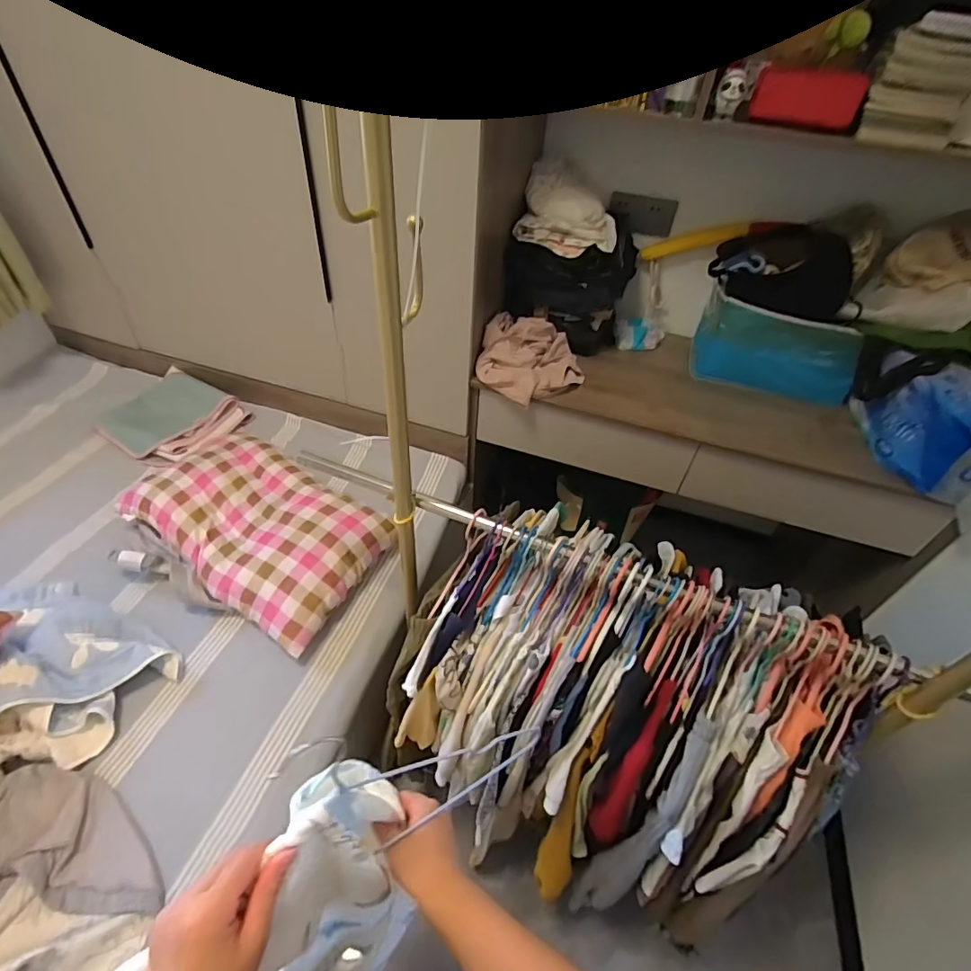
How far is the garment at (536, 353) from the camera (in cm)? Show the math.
Edge pixels: (474, 376), (584, 376)
True size ≈ 28.1 cm
Size in the image = 584 − 474 = 110 px
Focal length ≈ 500 px
Distance = focal length × true size ÷ size in the image = 500 × 28.1 ÷ 110 = 127.7 cm
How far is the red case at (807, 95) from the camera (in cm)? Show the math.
Edge pixels: (752, 91), (862, 105)
True size ≈ 21.0 cm
Size in the image = √((862 − 752)² + (105 − 91)²) = 111 px
Distance = focal length × true size ÷ size in the image = 500 × 21.0 ÷ 111 = 94.6 cm
